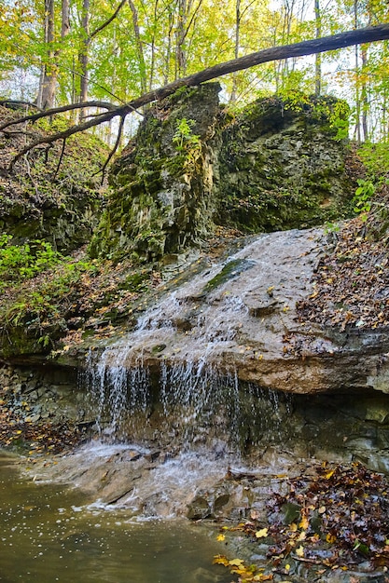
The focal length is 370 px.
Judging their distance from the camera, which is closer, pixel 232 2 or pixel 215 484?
pixel 215 484

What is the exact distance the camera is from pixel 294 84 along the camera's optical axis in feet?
36.0

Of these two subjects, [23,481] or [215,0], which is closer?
[23,481]

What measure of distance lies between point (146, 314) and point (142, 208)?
3672 mm

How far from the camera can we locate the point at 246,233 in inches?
447

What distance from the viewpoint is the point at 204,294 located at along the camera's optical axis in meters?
7.16

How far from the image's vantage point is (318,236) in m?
8.02

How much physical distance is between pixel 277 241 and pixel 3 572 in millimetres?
7607

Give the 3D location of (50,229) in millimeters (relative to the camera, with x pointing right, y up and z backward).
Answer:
(-4753, 2052, -12281)

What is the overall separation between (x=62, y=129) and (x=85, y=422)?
43.6 feet

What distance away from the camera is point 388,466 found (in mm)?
4180

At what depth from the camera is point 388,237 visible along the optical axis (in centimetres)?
564

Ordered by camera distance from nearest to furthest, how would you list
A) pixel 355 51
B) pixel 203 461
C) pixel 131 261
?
1. pixel 203 461
2. pixel 131 261
3. pixel 355 51

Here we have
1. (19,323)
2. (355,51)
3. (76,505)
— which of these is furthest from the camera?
(355,51)

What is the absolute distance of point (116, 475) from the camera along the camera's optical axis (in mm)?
4973

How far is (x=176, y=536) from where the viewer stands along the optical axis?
143 inches

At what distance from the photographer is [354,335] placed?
14.9 feet

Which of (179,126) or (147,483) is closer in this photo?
(147,483)

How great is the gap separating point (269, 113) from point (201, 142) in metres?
5.42

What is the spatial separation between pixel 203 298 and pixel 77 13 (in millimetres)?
21735

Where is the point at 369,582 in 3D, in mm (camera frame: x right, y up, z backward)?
(1349, -2243, -2855)

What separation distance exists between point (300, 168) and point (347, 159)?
2.15 m

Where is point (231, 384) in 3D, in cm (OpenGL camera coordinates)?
(54, -134, -536)
